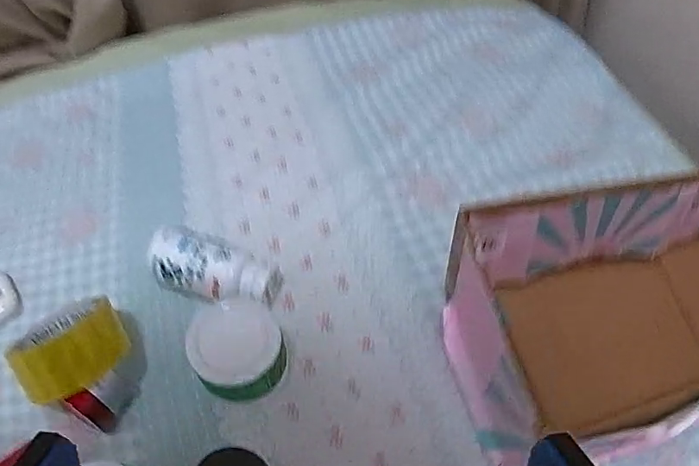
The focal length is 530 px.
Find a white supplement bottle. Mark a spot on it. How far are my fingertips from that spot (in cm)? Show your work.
Where the fingertips would meet: at (304, 431), depth ≈ 12.9 cm
White supplement bottle: at (187, 261), depth ≈ 42.6 cm
Ahead = object depth - fingertip depth = 42.6 - 12.9 = 29.7 cm
Right of the fingertips ≈ -9.3 cm
Down from the fingertips ≈ -5.6 cm
Straight-line distance = √(ahead² + right² + down²) = √(29.7² + (-9.3)² + (-5.6)²) = 31.6 cm
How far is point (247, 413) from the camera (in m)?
0.39
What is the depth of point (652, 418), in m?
0.26
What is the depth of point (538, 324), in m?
0.39
